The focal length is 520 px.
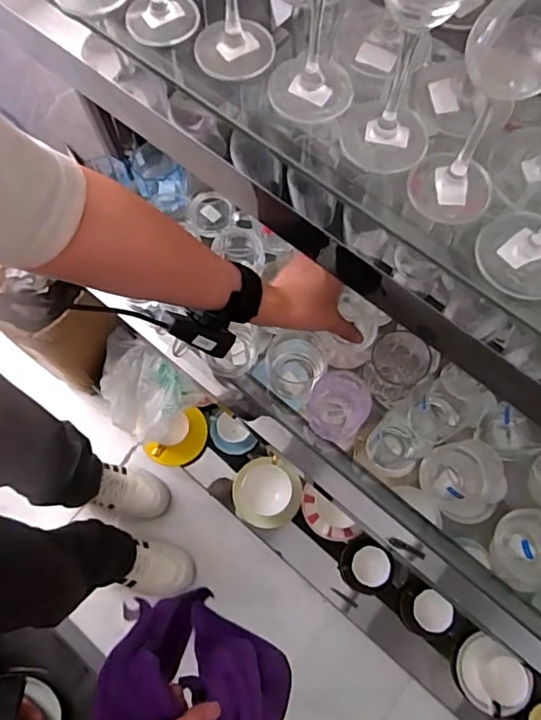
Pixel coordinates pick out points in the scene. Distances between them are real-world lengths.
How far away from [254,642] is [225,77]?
1.863 feet

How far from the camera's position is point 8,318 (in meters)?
0.98

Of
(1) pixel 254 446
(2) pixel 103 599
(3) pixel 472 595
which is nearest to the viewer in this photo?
(3) pixel 472 595

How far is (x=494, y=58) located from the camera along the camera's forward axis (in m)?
0.31

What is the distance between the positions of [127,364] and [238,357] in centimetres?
42.9

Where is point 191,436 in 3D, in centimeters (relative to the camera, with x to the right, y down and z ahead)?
(-17.5, 16.9, 115.4)

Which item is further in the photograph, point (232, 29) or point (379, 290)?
point (232, 29)

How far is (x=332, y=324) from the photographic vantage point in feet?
1.81

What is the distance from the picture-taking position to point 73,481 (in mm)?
1004

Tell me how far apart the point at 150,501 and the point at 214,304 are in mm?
815

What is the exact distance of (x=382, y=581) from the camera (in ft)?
3.29

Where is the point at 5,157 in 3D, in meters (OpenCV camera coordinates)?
(-0.140, -0.107, 0.276)

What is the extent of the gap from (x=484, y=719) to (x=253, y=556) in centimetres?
59.9

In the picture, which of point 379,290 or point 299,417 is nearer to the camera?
point 379,290

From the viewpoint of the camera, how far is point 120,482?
114.7 centimetres

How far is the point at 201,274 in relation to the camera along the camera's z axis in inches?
17.22

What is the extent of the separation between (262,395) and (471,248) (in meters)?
0.39

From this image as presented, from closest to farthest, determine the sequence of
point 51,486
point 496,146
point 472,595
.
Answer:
point 496,146 → point 472,595 → point 51,486

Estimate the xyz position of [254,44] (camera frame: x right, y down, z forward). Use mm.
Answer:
(-13, -264, 436)

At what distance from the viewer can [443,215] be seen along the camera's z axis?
0.39 metres

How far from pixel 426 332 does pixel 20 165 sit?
0.939 feet

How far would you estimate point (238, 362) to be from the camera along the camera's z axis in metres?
0.70

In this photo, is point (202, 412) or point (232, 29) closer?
point (232, 29)
